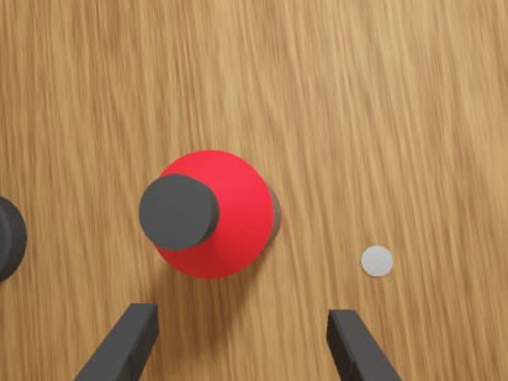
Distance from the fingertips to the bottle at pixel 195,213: 43 millimeters.
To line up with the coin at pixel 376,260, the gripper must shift right.
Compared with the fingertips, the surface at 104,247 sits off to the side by 130 millimeters to the left.
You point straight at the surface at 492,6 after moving 191 millimeters to the right and 157 millimeters up.
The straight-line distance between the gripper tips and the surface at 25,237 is 281 millimeters.
